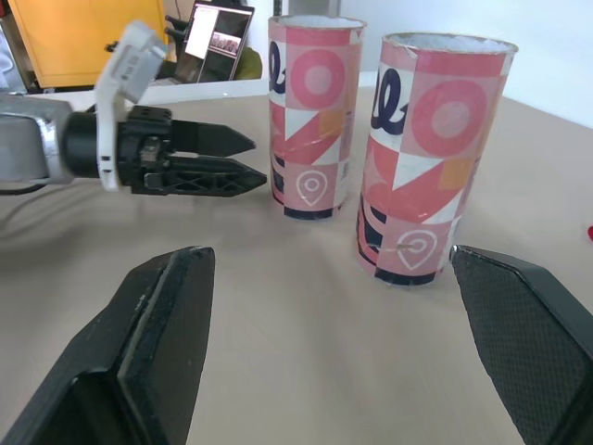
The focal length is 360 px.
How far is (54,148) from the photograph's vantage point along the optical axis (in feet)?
0.82

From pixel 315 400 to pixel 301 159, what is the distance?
167mm

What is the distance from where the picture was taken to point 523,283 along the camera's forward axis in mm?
72

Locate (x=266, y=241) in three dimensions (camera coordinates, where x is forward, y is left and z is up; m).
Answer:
(0.285, 0.023, -0.014)

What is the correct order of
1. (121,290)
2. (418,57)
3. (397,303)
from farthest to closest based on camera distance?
(397,303), (418,57), (121,290)

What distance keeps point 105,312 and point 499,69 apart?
0.631ft

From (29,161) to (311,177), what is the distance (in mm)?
198

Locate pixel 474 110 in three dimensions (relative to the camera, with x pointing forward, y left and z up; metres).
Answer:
(0.180, -0.090, 0.056)

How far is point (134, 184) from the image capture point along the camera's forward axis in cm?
26.9

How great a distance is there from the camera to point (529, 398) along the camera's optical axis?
2.71 inches

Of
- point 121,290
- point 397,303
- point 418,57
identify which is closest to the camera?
point 121,290

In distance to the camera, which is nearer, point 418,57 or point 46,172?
point 418,57

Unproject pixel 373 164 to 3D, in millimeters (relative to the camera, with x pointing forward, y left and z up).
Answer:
(216, -46, 35)

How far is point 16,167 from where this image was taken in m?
0.24

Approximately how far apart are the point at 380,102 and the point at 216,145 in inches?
7.16

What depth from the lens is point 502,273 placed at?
80mm

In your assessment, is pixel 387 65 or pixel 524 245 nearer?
pixel 387 65

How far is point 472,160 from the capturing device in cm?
19.8

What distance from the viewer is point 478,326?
3.50 inches

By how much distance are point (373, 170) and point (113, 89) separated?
0.582 feet

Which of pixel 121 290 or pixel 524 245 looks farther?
pixel 524 245

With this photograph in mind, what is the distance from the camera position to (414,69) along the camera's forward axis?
0.18 m

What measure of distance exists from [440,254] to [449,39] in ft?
0.43
